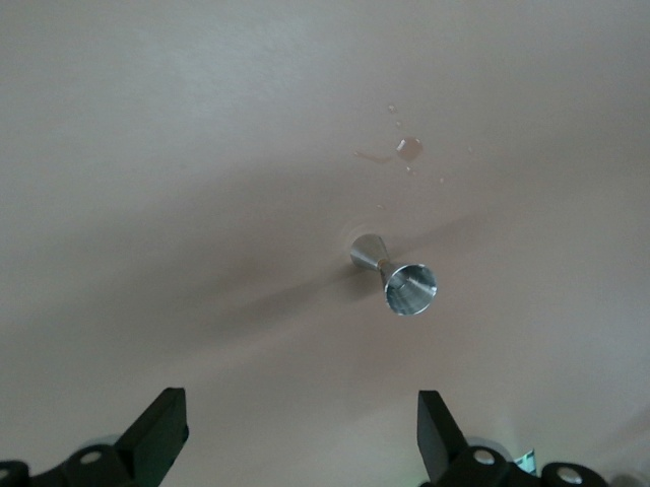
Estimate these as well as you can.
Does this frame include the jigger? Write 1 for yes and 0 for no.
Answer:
1
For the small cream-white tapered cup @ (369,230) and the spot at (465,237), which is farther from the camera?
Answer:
This photo doesn't show any small cream-white tapered cup.
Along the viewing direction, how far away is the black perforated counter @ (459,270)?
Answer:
This photo doesn't show any black perforated counter.
